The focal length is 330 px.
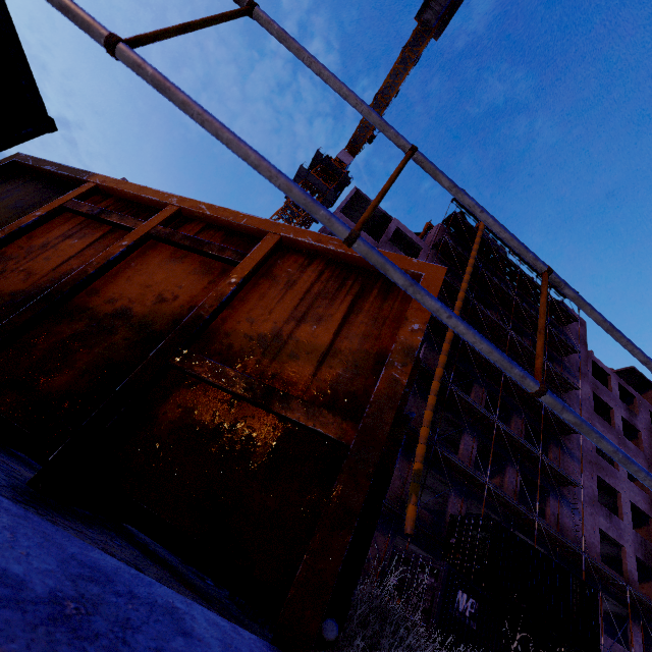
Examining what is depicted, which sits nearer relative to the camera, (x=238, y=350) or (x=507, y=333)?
(x=238, y=350)

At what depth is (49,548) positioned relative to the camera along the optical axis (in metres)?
0.62

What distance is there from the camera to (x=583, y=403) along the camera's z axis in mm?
28797

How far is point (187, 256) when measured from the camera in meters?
1.97

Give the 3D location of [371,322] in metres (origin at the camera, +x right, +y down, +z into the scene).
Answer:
(0.23, -0.02, 1.62)

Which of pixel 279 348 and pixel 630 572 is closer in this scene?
pixel 279 348

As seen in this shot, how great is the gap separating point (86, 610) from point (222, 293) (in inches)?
53.2

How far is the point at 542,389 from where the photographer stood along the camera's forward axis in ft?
2.71

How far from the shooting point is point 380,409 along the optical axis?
4.10 feet

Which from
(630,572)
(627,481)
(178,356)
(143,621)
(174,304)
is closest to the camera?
(143,621)

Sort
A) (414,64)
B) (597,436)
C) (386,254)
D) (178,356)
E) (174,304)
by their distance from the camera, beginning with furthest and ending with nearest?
(414,64) > (386,254) > (174,304) > (178,356) > (597,436)

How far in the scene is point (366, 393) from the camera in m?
1.37

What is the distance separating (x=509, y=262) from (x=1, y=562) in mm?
34538

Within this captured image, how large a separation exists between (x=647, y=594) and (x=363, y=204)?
37315mm

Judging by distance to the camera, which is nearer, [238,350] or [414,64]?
[238,350]

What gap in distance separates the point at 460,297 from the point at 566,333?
17497 millimetres

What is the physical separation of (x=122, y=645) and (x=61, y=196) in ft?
9.79

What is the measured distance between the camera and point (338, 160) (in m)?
45.8

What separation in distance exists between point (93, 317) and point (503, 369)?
1851mm

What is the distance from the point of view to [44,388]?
4.63 ft

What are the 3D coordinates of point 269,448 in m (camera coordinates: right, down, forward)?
(-0.21, 0.46, 1.23)

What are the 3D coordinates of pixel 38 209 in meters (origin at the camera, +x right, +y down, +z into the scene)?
(-1.96, -0.79, 2.22)

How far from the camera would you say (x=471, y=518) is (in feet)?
47.2
